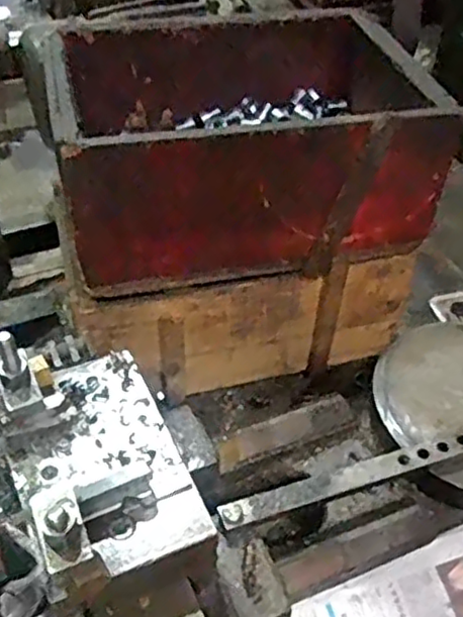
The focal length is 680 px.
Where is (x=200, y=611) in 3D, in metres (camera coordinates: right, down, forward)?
(-0.020, 0.197, 0.429)

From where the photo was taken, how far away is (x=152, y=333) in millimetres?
698

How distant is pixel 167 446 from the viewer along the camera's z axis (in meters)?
0.481

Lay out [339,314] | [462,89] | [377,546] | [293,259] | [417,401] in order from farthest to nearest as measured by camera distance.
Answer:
[462,89] → [339,314] → [293,259] → [417,401] → [377,546]

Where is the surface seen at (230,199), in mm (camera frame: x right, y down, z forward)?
(-1, -95, 595)

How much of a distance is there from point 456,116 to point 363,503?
34.7 cm

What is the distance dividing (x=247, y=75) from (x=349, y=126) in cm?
25.0

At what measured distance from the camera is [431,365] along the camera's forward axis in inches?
24.28

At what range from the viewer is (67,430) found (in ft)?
1.594

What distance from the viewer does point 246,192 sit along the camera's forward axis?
593 millimetres

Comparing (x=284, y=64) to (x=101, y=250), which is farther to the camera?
(x=284, y=64)

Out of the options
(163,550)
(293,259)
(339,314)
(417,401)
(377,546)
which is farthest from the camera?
(339,314)

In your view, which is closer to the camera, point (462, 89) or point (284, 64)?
point (284, 64)

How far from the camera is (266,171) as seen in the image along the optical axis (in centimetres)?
58.4

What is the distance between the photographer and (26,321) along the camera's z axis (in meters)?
0.861

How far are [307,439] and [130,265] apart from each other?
0.222 metres

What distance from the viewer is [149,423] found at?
19.40 inches

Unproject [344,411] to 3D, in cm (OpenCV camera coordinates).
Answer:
(10.0, 9.2, 60.1)

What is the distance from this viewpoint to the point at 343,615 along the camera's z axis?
1.824 ft

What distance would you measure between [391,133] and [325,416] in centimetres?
25.1

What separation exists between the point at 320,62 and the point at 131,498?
535 mm

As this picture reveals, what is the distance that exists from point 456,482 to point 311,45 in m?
0.483
